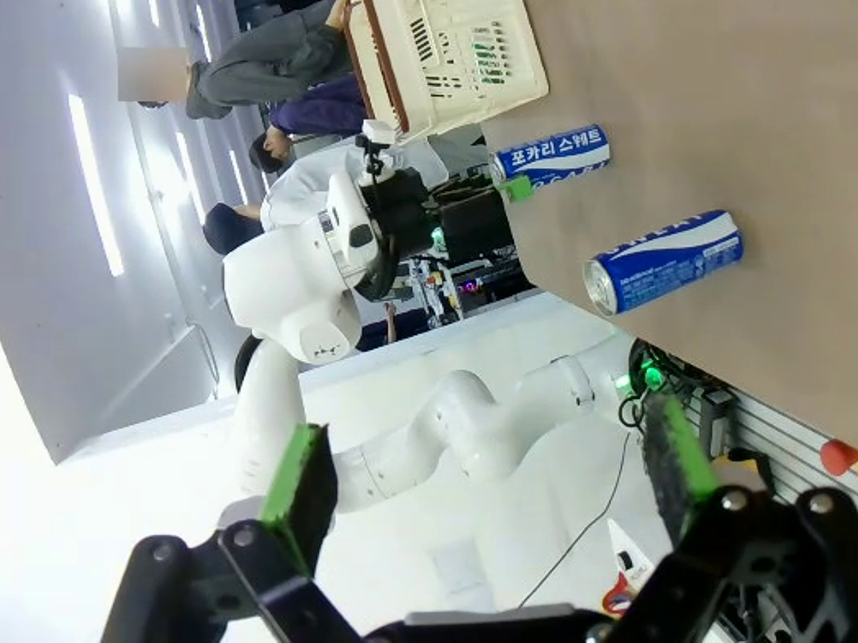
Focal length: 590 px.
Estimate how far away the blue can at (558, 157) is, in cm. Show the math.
Physical span ~ 13.5 cm
Endpoints: (494, 176), (607, 144)
Span in pixels = sqrt((607 - 494)**2 + (176 - 144)**2) = 117 px
Distance = focal length * physical span / span in pixels = 590 * 13.5 / 117 = 68.1 cm
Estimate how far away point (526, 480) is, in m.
1.330
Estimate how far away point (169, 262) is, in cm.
366.2
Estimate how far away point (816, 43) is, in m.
0.323
